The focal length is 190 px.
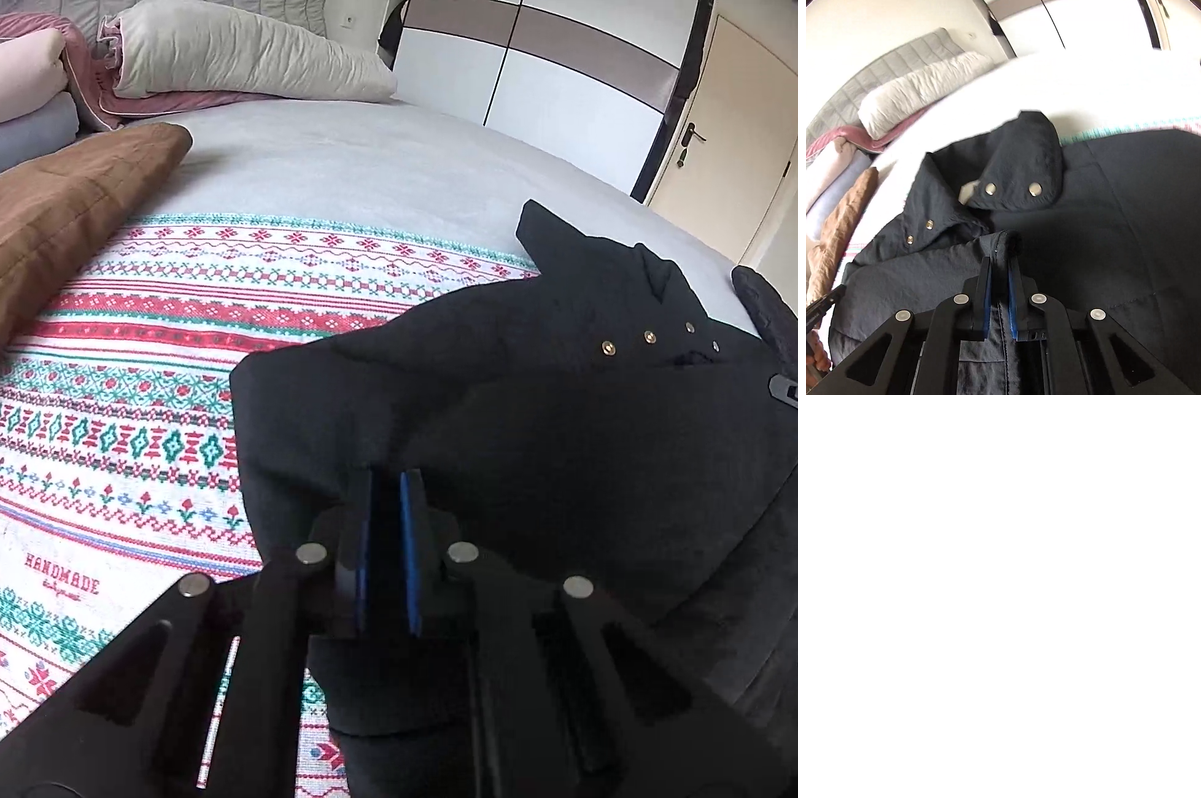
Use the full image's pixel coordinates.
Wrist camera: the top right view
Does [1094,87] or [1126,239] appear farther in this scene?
[1094,87]

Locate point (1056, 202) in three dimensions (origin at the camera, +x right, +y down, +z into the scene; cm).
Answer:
(4.5, 0.4, 16.0)

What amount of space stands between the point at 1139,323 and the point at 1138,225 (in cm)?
6.9

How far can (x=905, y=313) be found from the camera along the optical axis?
0.061 meters

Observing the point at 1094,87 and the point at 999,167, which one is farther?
the point at 1094,87

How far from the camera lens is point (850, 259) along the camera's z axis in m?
0.323

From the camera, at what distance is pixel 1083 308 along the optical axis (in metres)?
0.096

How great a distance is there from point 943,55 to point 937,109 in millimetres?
889

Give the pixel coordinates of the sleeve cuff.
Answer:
(1004,240)

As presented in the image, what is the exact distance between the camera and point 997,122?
0.382m

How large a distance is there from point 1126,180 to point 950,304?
0.156 meters

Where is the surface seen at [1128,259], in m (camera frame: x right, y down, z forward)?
(0.082, 0.039, 0.101)

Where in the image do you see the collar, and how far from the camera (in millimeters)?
(1025, 157), 190 millimeters

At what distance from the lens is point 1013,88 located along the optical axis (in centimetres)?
51.8

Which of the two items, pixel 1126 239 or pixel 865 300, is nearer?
pixel 1126 239

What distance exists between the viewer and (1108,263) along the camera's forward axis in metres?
0.107

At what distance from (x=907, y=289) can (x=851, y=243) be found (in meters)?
0.362

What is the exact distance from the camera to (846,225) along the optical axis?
39.4 centimetres

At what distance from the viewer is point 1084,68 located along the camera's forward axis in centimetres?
43.3
